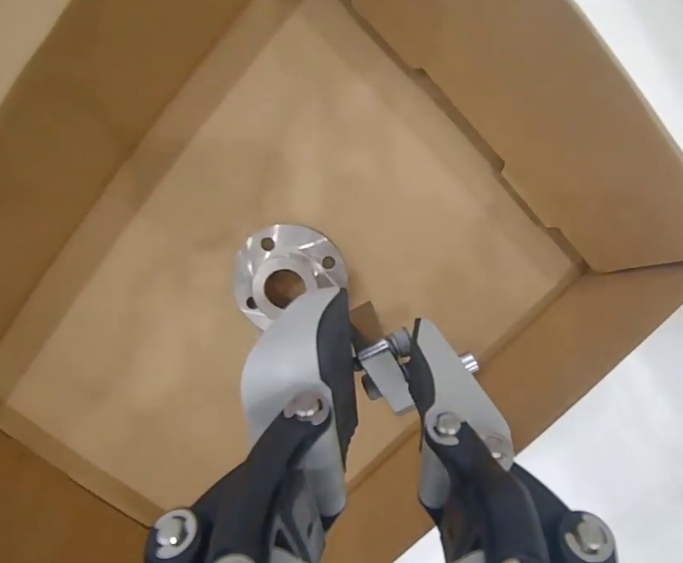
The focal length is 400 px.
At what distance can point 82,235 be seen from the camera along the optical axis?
0.633 ft

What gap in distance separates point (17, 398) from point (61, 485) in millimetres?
52

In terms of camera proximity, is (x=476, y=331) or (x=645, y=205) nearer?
(x=645, y=205)

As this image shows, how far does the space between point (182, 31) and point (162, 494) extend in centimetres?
23.1

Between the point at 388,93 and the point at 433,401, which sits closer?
the point at 433,401

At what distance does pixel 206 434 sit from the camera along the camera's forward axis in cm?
21.5

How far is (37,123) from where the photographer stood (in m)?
0.137

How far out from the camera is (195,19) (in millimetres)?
158

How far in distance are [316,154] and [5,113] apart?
0.372 ft

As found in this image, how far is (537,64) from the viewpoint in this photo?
0.478ft

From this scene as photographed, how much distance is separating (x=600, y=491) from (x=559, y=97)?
23.5 cm

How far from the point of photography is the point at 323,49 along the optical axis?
0.184 metres

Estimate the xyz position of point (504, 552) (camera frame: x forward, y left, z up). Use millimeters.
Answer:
(60, -27, -45)

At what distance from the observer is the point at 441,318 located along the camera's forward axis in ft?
0.678

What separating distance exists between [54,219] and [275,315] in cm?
10.2

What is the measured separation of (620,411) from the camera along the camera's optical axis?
219 mm

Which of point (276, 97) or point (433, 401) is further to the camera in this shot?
point (276, 97)

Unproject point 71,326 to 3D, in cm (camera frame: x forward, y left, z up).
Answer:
(20.1, 13.6, -2.2)

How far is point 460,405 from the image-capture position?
0.310 feet

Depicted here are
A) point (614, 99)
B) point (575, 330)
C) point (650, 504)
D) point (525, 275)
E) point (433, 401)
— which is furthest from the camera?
point (650, 504)

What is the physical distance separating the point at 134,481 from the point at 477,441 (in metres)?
0.218

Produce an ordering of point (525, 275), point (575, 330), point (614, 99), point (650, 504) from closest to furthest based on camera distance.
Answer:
point (614, 99) < point (575, 330) < point (525, 275) < point (650, 504)

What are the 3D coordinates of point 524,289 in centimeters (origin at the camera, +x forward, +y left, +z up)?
(20.5, -9.6, -0.4)
